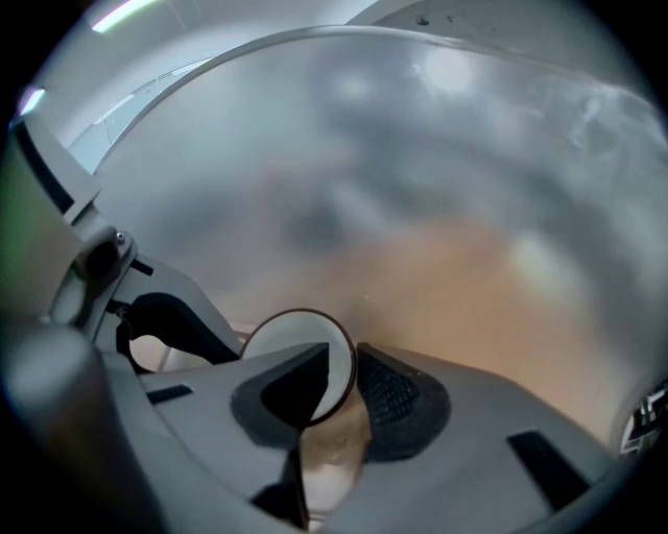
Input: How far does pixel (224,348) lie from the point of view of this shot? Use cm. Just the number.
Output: 8.3
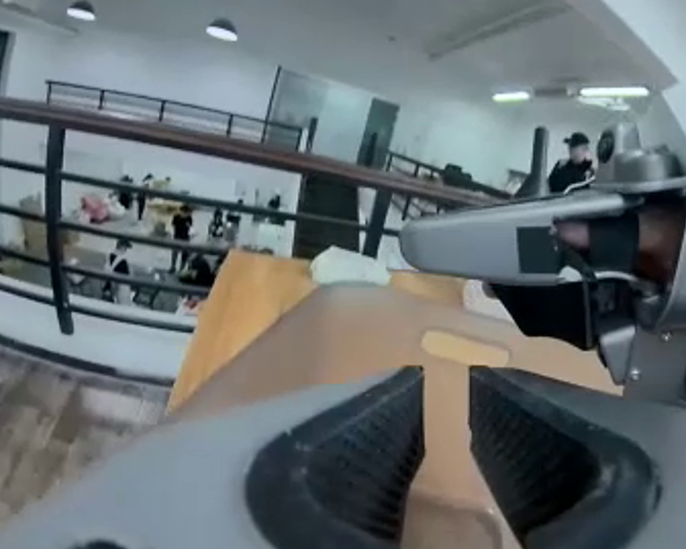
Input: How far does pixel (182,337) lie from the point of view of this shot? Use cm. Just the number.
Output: 143.4
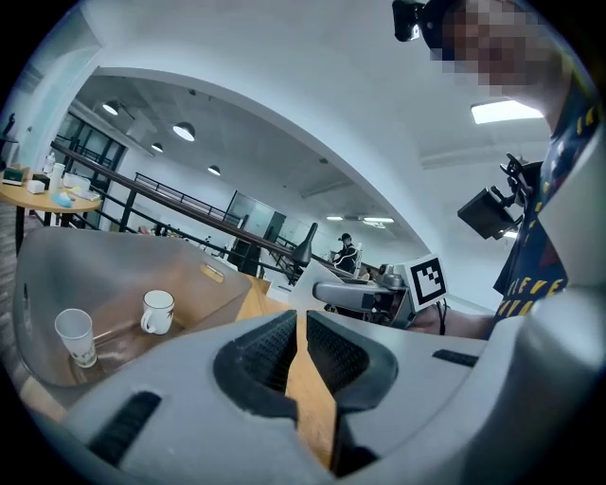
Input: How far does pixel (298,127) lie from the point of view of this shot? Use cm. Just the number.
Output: 119.8
